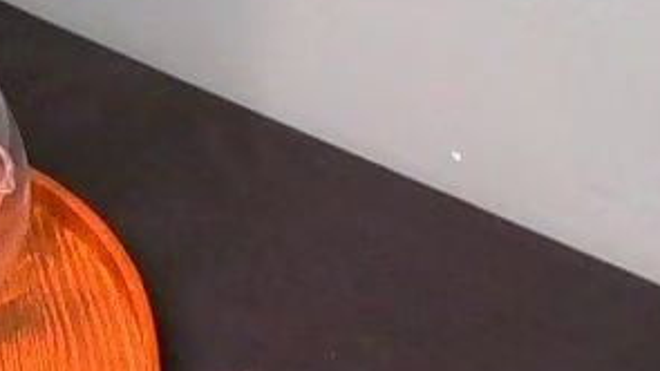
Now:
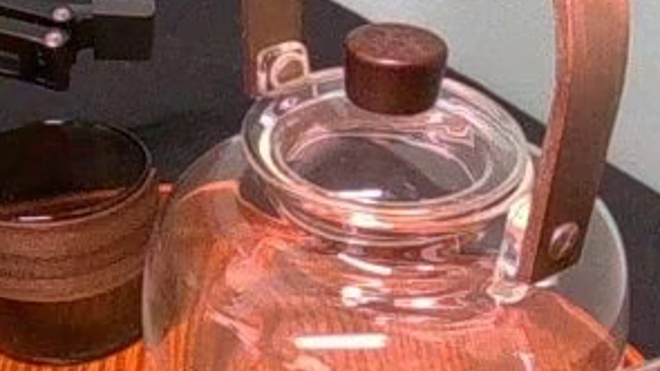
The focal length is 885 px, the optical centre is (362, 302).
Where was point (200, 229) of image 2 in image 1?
out of view
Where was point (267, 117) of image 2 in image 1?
out of view
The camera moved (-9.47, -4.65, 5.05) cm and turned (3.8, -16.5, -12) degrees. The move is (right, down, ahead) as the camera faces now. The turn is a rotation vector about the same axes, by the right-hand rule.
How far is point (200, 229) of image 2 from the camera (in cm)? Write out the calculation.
In image 1: out of view, so can't triangulate
Depth ≈ 24.7 cm
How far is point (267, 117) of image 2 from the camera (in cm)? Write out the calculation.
In image 1: out of view, so can't triangulate
Depth ≈ 24.8 cm
